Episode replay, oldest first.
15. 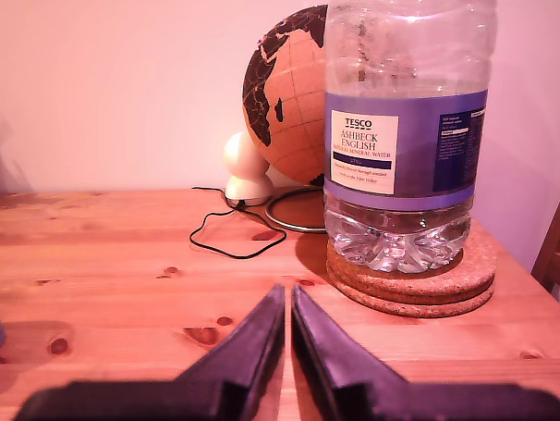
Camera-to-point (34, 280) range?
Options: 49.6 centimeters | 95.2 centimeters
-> 49.6 centimeters
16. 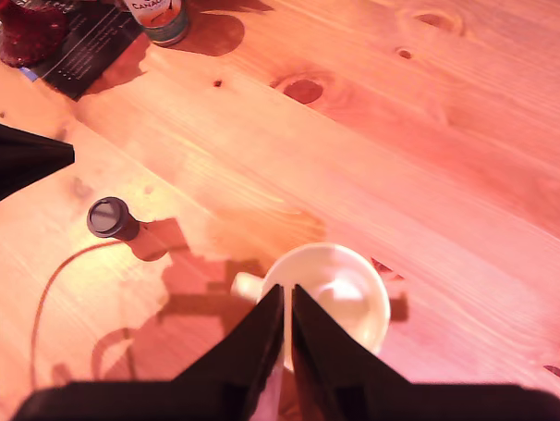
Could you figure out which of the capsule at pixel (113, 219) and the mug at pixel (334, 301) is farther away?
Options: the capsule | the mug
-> the capsule
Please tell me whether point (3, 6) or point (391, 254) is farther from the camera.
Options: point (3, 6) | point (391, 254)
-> point (3, 6)
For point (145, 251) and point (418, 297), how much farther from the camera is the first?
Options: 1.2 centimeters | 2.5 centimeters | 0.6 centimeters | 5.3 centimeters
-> 5.3 centimeters
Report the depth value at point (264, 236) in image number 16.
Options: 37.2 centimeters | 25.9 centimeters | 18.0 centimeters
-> 37.2 centimeters
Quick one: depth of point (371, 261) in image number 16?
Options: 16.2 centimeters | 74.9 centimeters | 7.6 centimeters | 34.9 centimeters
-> 34.9 centimeters
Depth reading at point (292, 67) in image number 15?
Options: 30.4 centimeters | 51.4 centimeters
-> 51.4 centimeters
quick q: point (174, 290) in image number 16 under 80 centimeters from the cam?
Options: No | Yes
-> Yes
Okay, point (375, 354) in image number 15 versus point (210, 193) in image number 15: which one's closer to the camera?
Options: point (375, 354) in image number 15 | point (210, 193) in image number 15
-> point (375, 354) in image number 15
